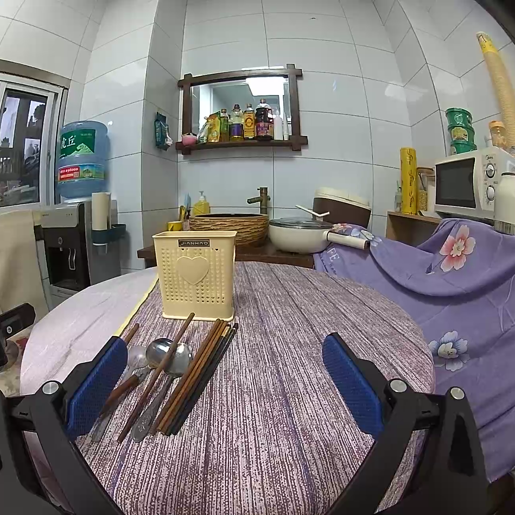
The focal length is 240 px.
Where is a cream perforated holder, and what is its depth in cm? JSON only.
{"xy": [195, 273], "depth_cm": 41.3}
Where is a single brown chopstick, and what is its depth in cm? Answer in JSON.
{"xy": [155, 376], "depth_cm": 26.4}
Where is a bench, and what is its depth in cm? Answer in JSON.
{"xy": [285, 357], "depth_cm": 31.9}
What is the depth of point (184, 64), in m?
1.22
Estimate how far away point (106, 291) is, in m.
0.57
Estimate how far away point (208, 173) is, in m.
1.39
